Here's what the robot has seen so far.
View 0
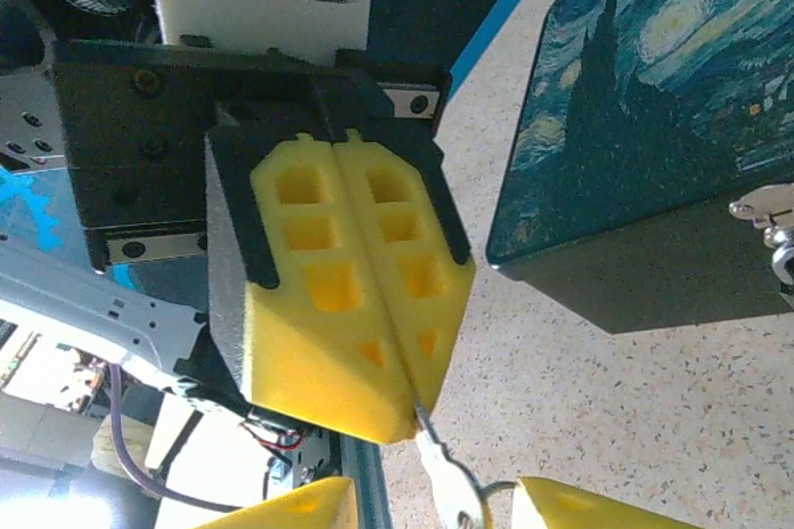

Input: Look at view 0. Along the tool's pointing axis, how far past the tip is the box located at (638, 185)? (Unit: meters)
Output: ~0.114 m
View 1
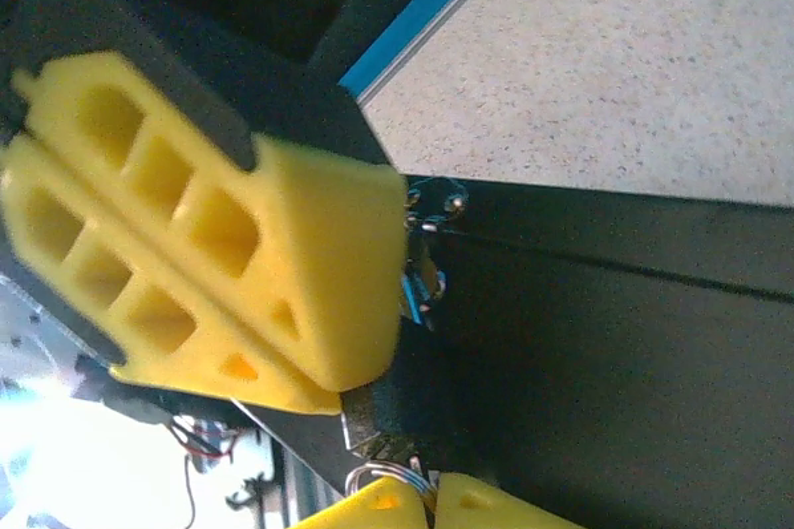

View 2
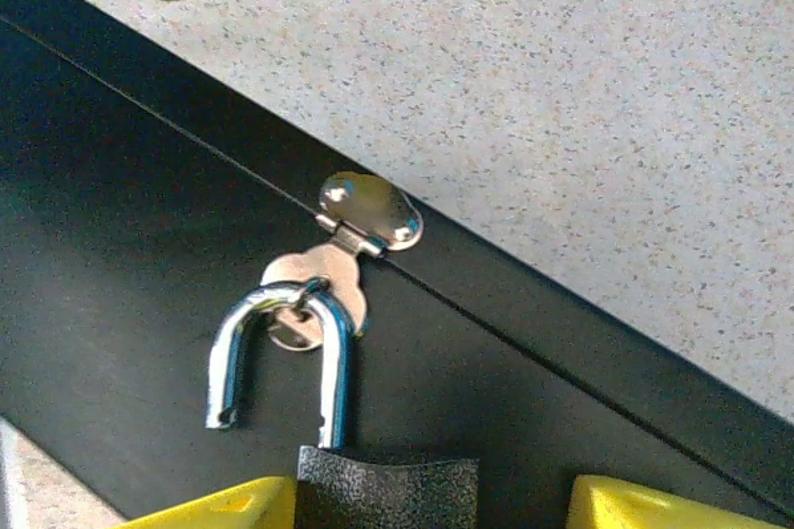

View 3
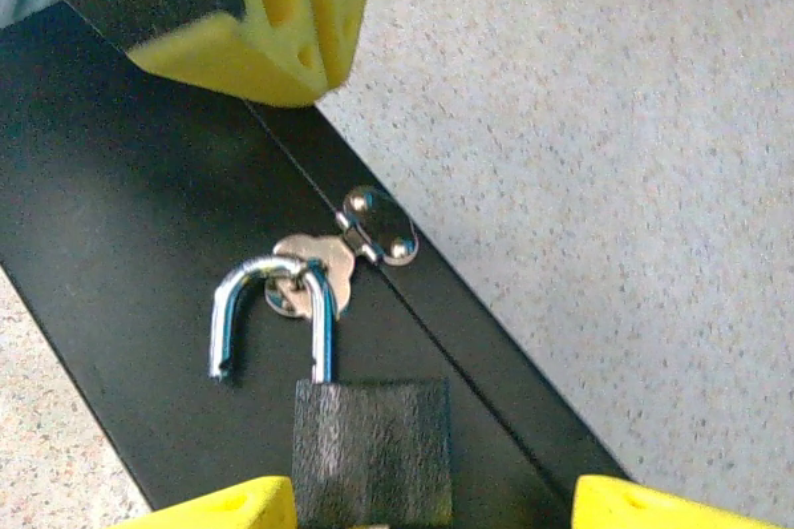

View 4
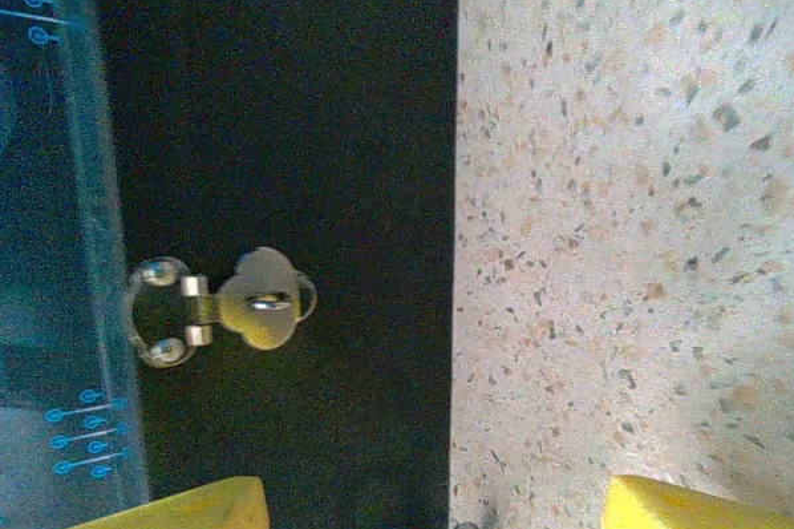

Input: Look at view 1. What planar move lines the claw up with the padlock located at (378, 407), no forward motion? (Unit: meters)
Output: left: 0.010 m and up: 0.019 m
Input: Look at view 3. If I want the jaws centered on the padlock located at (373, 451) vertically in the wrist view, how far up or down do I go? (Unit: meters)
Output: up: 0.005 m
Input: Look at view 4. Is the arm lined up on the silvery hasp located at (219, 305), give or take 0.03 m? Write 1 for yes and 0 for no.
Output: 0
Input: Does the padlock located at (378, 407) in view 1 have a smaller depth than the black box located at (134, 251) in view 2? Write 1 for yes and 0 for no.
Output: 1
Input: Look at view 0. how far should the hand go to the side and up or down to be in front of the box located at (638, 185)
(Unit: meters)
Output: right: 0.072 m and up: 0.031 m
